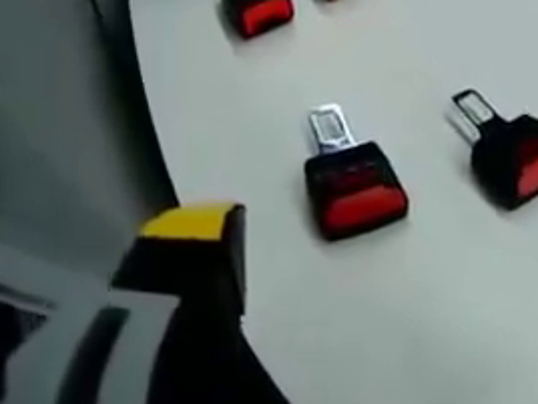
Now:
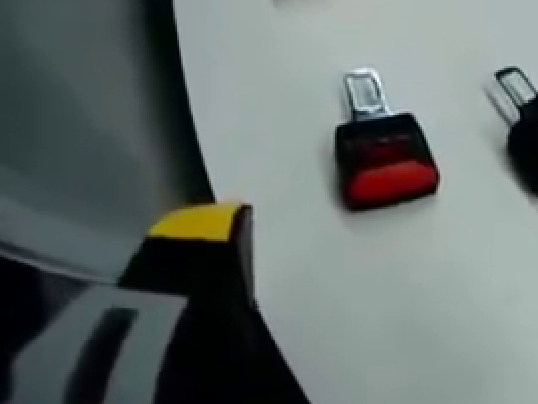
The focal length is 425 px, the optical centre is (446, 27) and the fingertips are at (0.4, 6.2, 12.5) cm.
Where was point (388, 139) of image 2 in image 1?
[355, 168]
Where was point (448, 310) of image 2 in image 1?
[432, 326]
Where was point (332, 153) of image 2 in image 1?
[303, 187]
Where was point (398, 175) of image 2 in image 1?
[368, 201]
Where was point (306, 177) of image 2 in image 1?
[280, 211]
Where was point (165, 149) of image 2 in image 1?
[139, 200]
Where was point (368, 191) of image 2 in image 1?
[341, 219]
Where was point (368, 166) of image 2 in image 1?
[339, 195]
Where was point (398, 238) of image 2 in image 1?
[375, 261]
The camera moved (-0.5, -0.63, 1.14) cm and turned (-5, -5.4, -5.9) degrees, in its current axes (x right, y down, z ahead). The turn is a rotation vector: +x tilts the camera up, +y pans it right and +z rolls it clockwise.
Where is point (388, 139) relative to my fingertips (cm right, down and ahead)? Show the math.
In image 1: (355, 168)
Lens distortion: too large to triangulate
Depth ≈ 21.5 cm
Right of the camera = (x - centre x) * depth / focal length = (388 - 446) * 21.5 / 425 = -2.9 cm
Down from the camera = (y - centre y) * depth / focal length = (139 - 27) * 21.5 / 425 = 5.7 cm
Offset = (right, down, depth) - fingertips = (-2.9, 5.7, 21.5) - (0.4, 6.2, 12.5) = (-3.3, -0.5, 9.0) cm
If I closed now, would that point be between the fingertips? no
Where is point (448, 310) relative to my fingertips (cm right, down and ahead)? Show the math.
In image 1: (432, 326)
Lens distortion: too large to triangulate
Depth ≈ 17.6 cm
Right of the camera ≈ 0.1 cm
Down from the camera ≈ 13.9 cm
Offset = (right, down, depth) - fingertips = (0.1, 13.9, 17.6) - (0.4, 6.2, 12.5) = (-0.3, 7.7, 5.1) cm
If I closed now, would that point be between the fingertips? no
